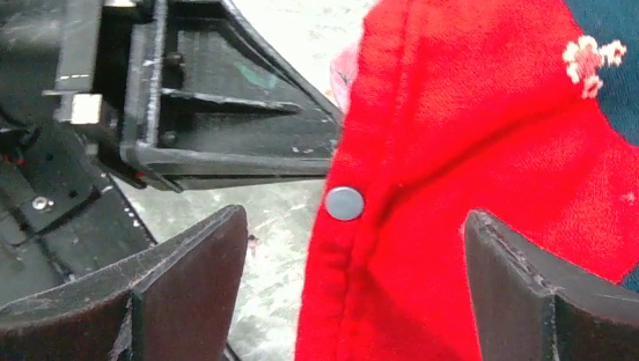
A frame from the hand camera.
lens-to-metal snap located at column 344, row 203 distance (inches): 7
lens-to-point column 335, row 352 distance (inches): 8
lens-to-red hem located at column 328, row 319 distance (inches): 8
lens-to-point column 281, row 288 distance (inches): 15
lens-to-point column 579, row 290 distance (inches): 3
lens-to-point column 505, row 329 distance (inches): 4
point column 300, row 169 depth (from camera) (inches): 7
